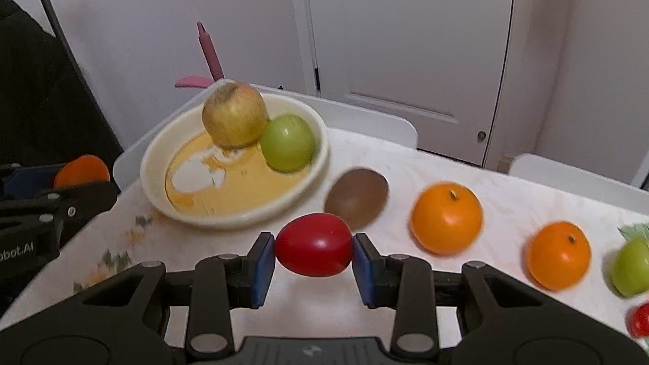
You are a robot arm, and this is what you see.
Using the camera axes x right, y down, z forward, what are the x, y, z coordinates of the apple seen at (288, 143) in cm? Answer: (-2.1, -1.7, 33.8)
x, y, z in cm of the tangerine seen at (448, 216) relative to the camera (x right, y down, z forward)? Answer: (10.6, 4.2, 25.4)
